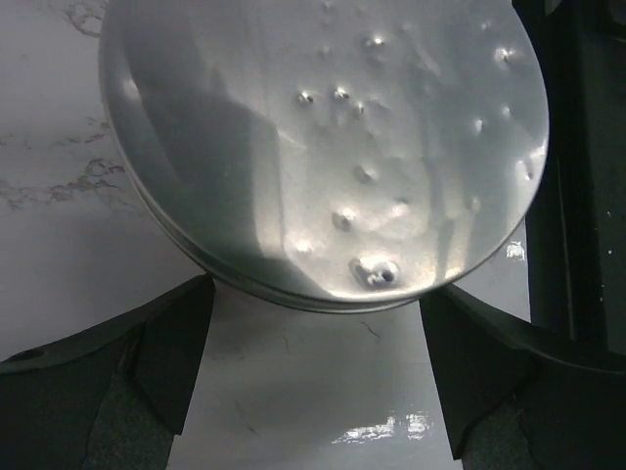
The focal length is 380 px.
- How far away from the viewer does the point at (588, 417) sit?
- Estimated at 2.3 in.
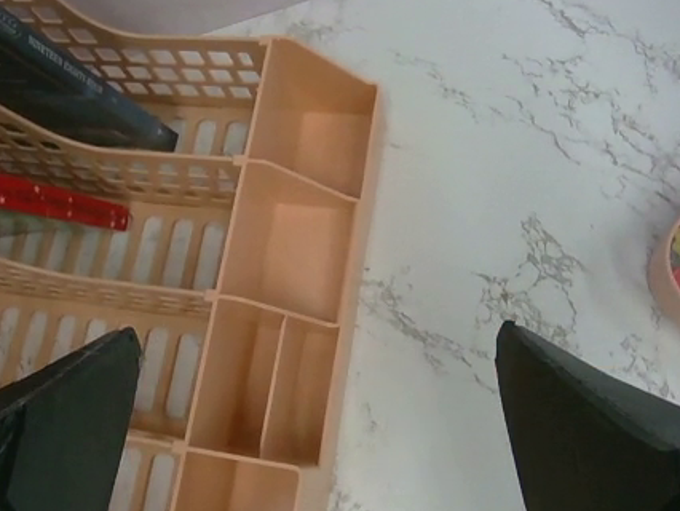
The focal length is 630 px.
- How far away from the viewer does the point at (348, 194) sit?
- Estimated at 16.9 in.
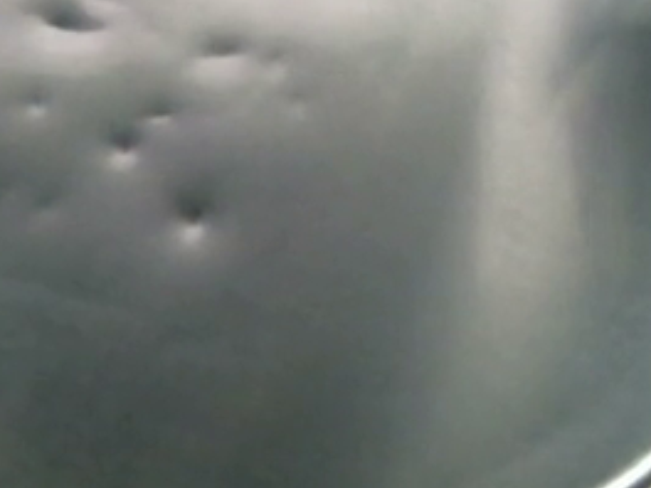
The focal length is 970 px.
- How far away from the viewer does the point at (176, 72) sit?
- Estimated at 2.5 in.
